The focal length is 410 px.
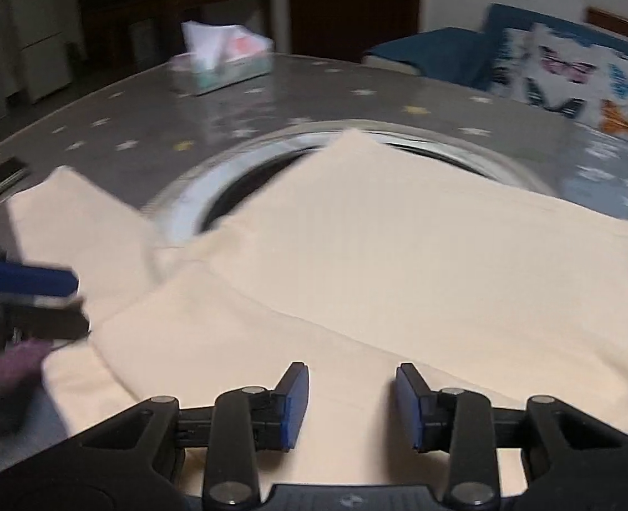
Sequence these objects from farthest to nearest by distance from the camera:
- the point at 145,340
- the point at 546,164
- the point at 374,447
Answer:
the point at 546,164
the point at 145,340
the point at 374,447

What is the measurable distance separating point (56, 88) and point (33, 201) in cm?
425.7

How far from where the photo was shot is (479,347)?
184mm

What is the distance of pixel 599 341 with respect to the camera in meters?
0.174

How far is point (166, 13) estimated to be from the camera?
179.1 centimetres

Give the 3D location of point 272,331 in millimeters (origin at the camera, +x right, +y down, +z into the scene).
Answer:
(-21, 37, 197)

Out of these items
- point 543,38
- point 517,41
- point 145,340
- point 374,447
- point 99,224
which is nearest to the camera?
point 374,447

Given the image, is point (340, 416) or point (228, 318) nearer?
point (340, 416)

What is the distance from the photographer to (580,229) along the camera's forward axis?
24.6cm

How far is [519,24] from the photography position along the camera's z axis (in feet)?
4.452

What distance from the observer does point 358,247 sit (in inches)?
9.70

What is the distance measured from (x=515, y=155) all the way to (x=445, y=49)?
1.137 meters

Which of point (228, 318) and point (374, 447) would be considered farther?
point (228, 318)

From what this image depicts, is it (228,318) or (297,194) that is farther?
(297,194)

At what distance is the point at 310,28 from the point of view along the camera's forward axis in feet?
7.370

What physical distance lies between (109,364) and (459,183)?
0.868 ft

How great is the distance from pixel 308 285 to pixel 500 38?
5.565 feet

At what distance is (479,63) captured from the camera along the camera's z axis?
141.5 centimetres

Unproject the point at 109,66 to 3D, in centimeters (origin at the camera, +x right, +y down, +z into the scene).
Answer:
(-211.8, -191.3, 351.2)

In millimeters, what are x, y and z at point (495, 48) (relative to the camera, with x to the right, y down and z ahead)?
(728, -868, 1432)

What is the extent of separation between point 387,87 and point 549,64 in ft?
3.522

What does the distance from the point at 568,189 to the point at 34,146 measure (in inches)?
24.35

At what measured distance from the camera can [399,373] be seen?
13.2 cm
